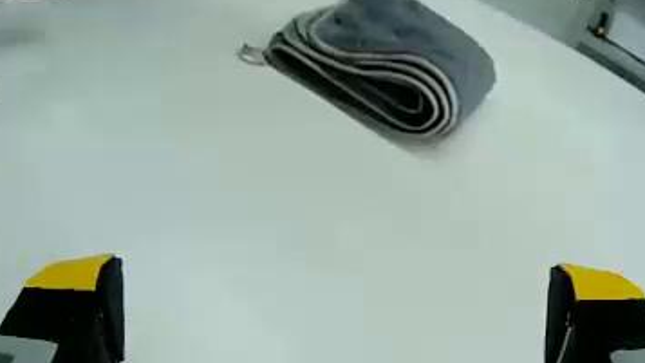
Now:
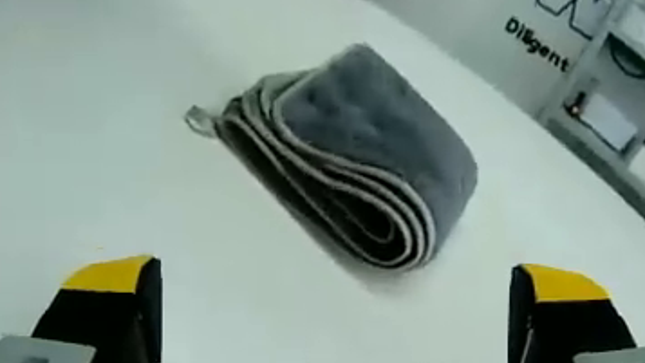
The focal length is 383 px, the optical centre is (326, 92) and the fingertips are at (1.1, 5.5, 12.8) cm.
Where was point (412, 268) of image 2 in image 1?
[444, 133]
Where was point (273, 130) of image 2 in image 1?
[311, 46]
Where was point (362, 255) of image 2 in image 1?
[397, 125]
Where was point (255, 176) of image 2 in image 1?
[302, 84]
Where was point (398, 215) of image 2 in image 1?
[424, 86]
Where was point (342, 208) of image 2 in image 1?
[376, 92]
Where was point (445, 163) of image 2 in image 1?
[461, 53]
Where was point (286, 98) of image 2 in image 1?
[318, 24]
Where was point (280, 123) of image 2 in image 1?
[316, 40]
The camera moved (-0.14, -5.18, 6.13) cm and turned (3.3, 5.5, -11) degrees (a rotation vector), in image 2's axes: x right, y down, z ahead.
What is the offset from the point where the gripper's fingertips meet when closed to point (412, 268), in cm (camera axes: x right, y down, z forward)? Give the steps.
In image 1: (444, 133)
Lens distortion: too large to triangulate
Depth by eye: about 22.4 cm
Right of the camera: about 5.5 cm
Down from the camera: about 11.3 cm
Offset = (right, down, depth) - fingertips = (5.5, 11.3, 22.4) - (1.1, 5.5, 12.8) = (4.4, 5.8, 9.6) cm
Is that point where the fingertips would close? no
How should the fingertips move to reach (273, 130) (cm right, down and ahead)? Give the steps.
In image 1: (311, 46)
Lens distortion: small
Corrected for the turn = (311, 46) rotated by (-3.3, -5.5, 11) degrees = (281, 62)
Disparity in y = 62 - 130 = -68 px
Pixels from centre = 62 - 92 = -30 px
Depth = (focal length * move down - pixels from centre * move ahead) / disparity = (383 * (-5.18) - (-30) * 6.13) / (-68) = (-1983.94 - (-183.9)) / (-68) = -1800.04 / (-68) = 26.5 cm
Right of the camera = (x - centre x) * depth / focal length = (273 - 326) * 26.5 / 383 = -3.7 cm
Down from the camera = (y - centre y) * depth / focal length = (130 - 92) * 26.5 / 383 = 2.6 cm
Offset = (right, down, depth) - fingertips = (-3.7, 2.6, 26.5) - (1.1, 5.5, 12.8) = (-4.8, -2.9, 13.7) cm
Is that point where the fingertips would close? no
